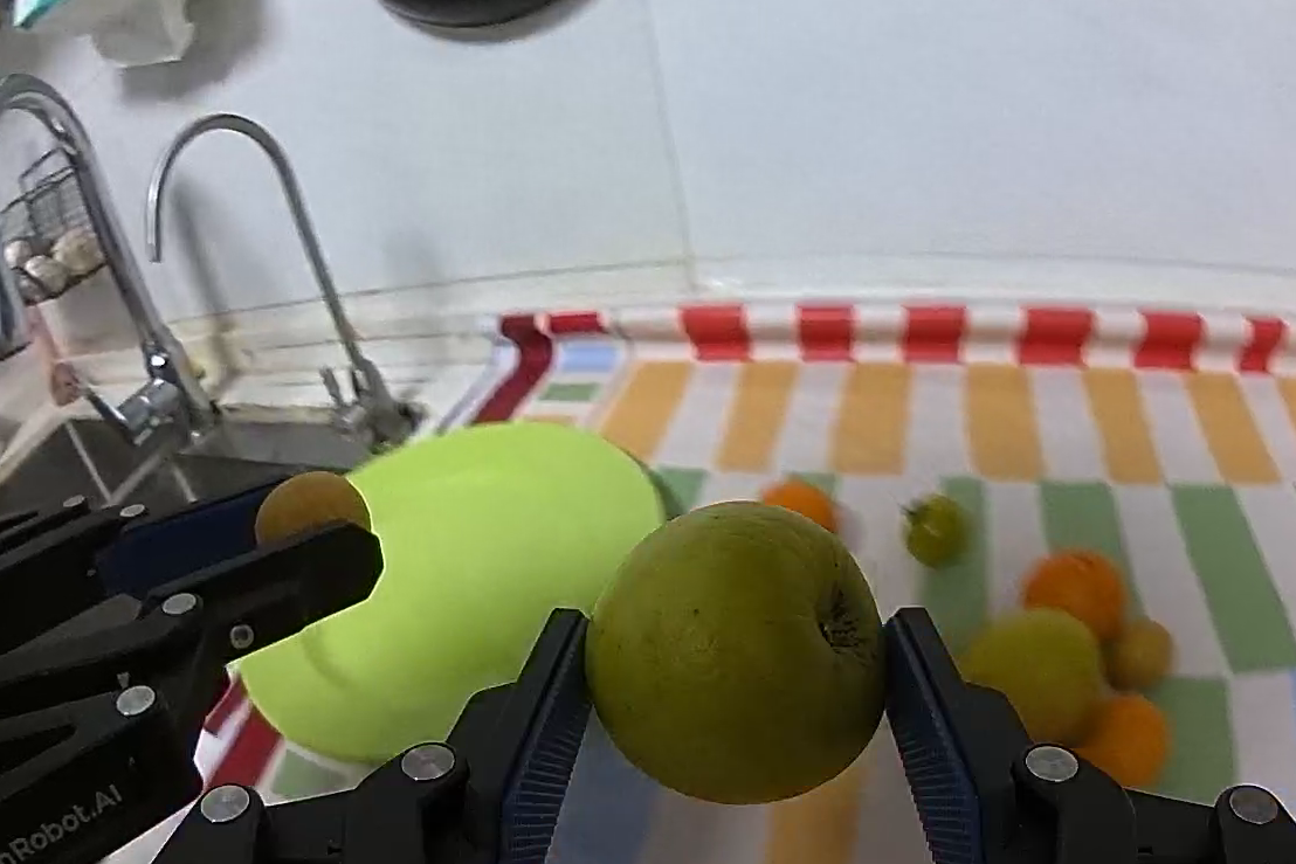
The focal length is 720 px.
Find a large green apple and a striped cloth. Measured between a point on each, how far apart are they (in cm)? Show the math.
Large green apple: pixel (737, 668), depth ≈ 9.4 cm
Striped cloth: pixel (1255, 446), depth ≈ 32.1 cm
Difference in the image plane ≈ 28.5 cm
Depth difference = 32.1 − 9.4 = 22.7 cm
Total distance = √(difference in the image plane² + depth difference²) = √(28.5² + 22.7²) = 36.4 cm
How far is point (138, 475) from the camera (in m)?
0.512
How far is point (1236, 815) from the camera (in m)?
0.060
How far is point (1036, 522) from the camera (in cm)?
30.8
